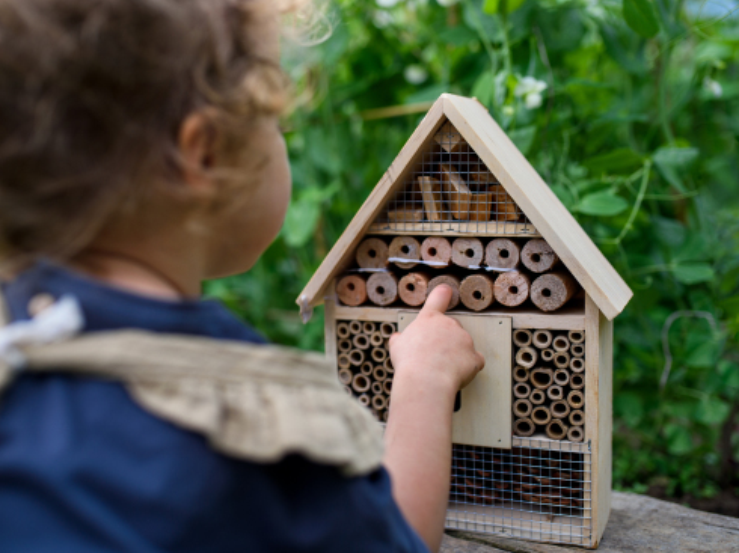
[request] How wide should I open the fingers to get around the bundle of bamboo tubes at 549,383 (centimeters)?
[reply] My estimate is 6.1 centimeters.
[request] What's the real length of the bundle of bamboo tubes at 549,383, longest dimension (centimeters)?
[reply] About 9.3 centimeters, I think.
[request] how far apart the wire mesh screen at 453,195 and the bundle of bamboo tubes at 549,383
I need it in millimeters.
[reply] roughly 183 millimeters
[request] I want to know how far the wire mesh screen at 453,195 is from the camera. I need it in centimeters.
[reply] About 96.4 centimeters.
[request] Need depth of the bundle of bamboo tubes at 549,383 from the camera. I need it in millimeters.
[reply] About 941 millimeters.
